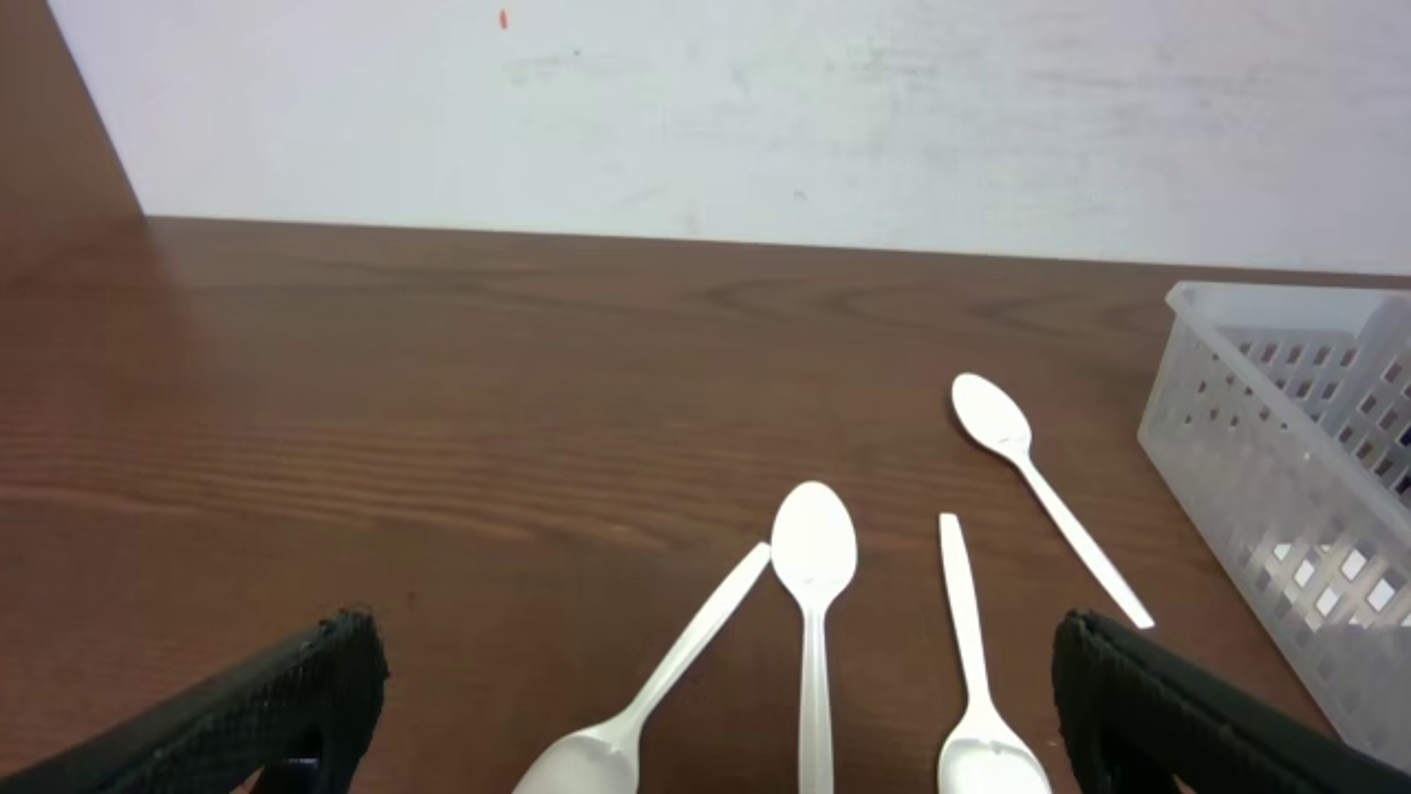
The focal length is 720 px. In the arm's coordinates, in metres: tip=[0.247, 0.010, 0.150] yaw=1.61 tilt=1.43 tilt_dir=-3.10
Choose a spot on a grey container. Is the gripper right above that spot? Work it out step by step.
Grey container: at (1275, 422)
Where the gripper would land: below the picture
Error right in the picture ≈ 0.224 m
Error up in the picture ≈ 0.165 m
Picture right, in the arm's axes = (cos(yaw), sin(yaw)) = (cos(1.61), sin(1.61)) = (-0.039, 0.999)
Picture up, in the arm's axes = (-sin(yaw), cos(yaw)) = (-0.999, -0.039)
Move = error right · picture right + error up · picture up = 0.224 · (-0.039, 0.999) + 0.165 · (-0.999, -0.039) = (-0.174, 0.217) m
Goal = tip + move = (0.247, 0.010) + (-0.174, 0.217) = (0.073, 0.227) m
Distance to move = √((-0.174)² + 0.217²) = 0.278 m
Lined up (within 0.02 m)? 0.278 ≥ 0.02, so no
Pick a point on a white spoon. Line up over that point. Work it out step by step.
White spoon: at (993, 417)
Where the gripper would land: below the picture
Error right in the picture ≈ 0.160 m
Error up in the picture ≈ 0.261 m
Picture right, in the arm's axes = (cos(yaw), sin(yaw)) = (cos(1.61), sin(1.61)) = (-0.039, 0.999)
Picture up, in the arm's axes = (-sin(yaw), cos(yaw)) = (-0.999, -0.039)
Move = error right · picture right + error up · picture up = 0.160 · (-0.039, 0.999) + 0.261 · (-0.999, -0.039) = (-0.267, 0.150) m
Goal = tip + move = (0.247, 0.010) + (-0.267, 0.150) = (-0.020, 0.160) m
Distance to move = √((-0.267)² + 0.150²) = 0.306 m
Lined up already (within 0.02 m)? 0.306 ≥ 0.02, so no
